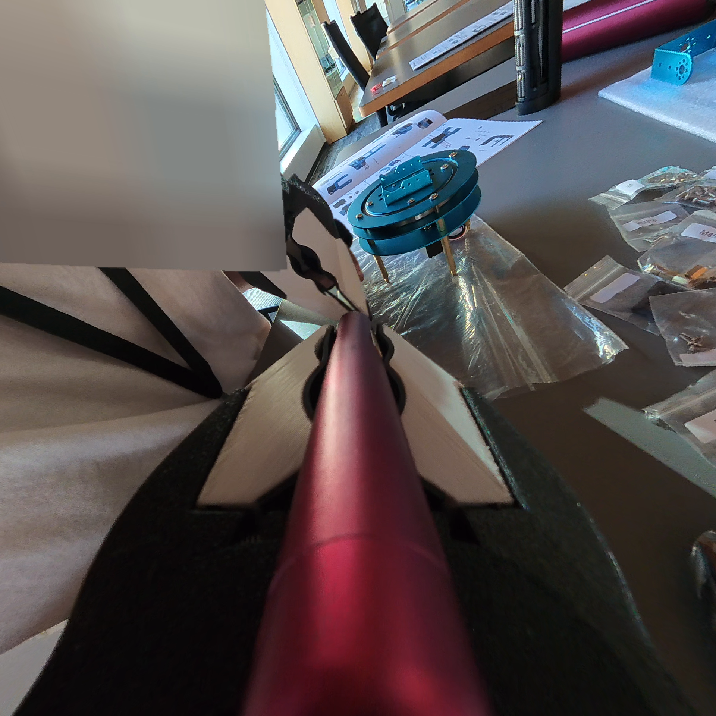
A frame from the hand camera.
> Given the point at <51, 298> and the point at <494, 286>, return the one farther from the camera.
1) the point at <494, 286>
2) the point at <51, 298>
1
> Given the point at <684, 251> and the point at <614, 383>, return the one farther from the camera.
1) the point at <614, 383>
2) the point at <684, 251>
2
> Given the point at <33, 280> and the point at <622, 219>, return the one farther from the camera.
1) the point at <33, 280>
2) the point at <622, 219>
2
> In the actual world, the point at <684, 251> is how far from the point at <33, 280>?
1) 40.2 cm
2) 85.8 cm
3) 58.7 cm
1
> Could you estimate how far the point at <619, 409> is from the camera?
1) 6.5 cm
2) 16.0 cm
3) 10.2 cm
2
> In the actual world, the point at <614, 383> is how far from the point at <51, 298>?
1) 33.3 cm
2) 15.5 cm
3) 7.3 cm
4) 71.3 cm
1
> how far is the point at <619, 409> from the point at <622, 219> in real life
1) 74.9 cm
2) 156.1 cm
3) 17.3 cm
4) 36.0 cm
3
